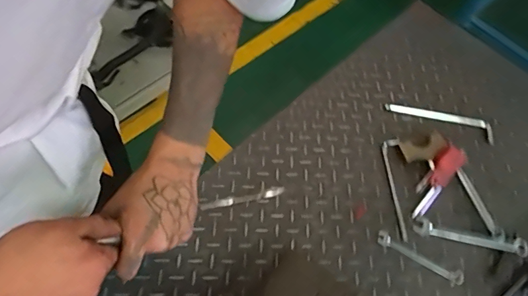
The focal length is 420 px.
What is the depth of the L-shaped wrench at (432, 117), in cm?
87.8
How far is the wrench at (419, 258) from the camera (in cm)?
73.7
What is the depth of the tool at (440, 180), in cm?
79.8
